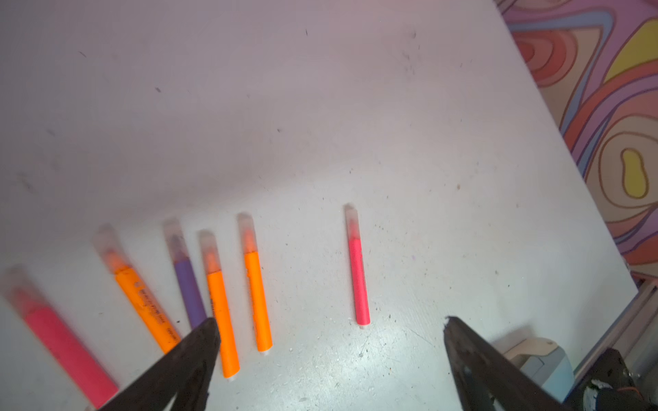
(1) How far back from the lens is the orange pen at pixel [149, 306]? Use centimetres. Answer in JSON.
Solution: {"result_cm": 21.5}
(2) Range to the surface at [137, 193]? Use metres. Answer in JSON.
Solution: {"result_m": 0.239}
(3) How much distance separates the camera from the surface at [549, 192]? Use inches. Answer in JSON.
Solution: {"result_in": 16.9}
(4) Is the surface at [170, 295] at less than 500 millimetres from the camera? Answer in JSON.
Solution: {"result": true}
